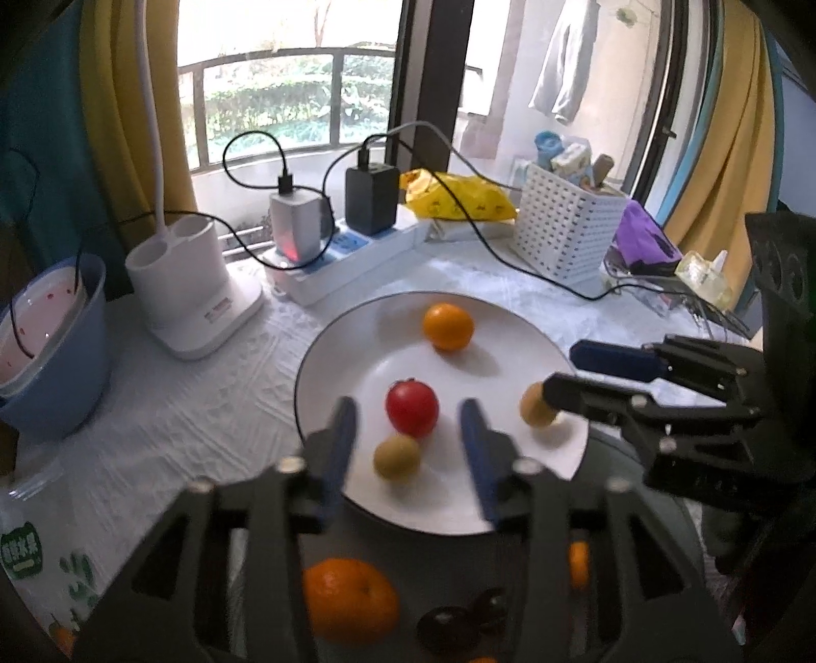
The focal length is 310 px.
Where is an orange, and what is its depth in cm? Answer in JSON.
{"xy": [448, 327], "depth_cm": 21.5}
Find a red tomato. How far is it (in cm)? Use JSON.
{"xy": [412, 409], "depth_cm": 16.0}
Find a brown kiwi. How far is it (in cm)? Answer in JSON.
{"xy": [397, 457], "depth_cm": 14.2}
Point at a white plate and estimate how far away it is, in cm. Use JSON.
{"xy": [327, 357], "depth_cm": 19.1}
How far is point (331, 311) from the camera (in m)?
0.26
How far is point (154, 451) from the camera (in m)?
0.14
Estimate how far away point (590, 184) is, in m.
0.27
